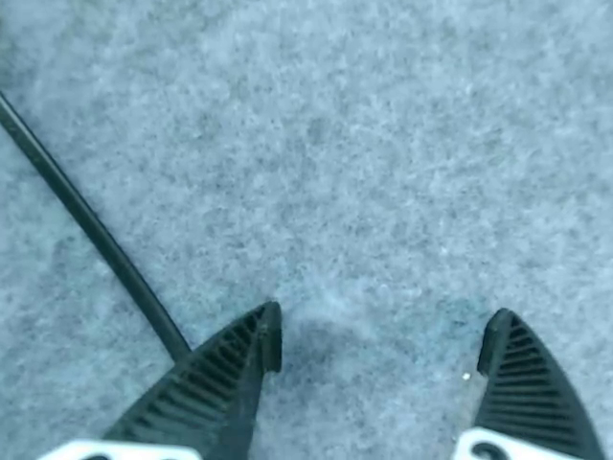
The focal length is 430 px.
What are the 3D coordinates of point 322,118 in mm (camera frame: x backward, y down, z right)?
(-119, -31, 1)

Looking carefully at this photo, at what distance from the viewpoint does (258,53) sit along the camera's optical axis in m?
0.118

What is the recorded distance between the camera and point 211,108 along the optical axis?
0.119 meters

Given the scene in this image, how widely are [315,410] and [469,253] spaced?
0.200ft

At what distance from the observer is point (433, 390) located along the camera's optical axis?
4.73 inches

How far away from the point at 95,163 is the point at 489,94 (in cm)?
11.0

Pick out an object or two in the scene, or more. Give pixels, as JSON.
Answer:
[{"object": "black cord", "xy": [97, 231]}]

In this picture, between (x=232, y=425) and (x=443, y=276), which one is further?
(x=443, y=276)

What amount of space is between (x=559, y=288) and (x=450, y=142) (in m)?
0.050

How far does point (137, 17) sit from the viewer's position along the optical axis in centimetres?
11.8

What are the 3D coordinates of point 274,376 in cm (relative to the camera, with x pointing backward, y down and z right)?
(-12.1, 4.1, -1.2)

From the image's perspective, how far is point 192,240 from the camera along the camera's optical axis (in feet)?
0.393

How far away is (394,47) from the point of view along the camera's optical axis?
0.118 metres

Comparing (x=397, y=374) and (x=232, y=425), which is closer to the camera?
(x=232, y=425)

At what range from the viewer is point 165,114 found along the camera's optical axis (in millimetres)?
119

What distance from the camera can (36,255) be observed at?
4.76 inches

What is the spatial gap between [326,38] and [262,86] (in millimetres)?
22
